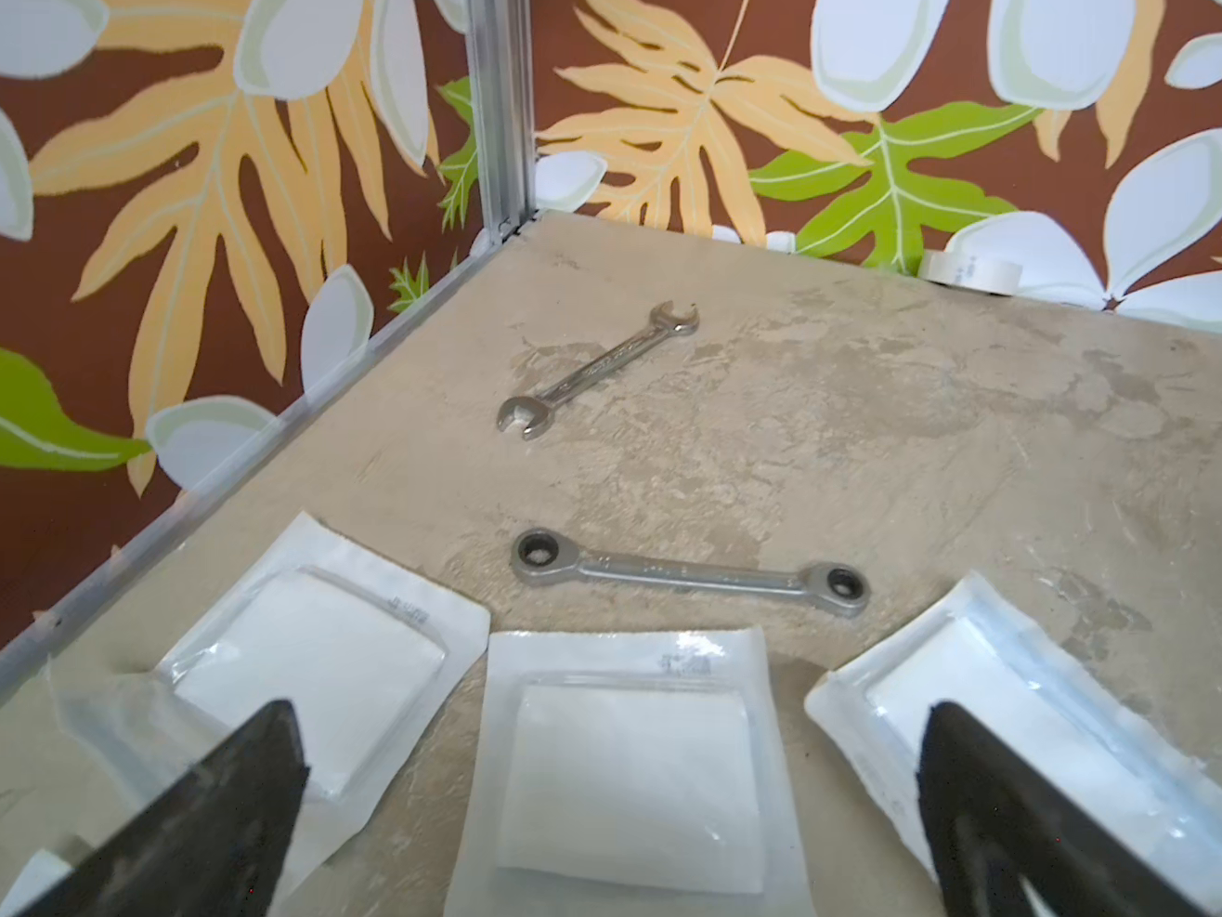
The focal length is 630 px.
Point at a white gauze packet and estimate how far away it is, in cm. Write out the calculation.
Location: (630, 840)
Endpoints: (472, 789), (789, 789)
Apparent span = 789 - 472 = 317 px
Physical span: about 9.5 cm
Distance = focal length * physical span / apparent span = 630 * 9.5 / 317 = 18.9 cm
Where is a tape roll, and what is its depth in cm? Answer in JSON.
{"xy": [959, 270], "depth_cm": 42.2}
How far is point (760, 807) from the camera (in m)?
0.183
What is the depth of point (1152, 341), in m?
0.390
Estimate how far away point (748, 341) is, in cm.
38.1
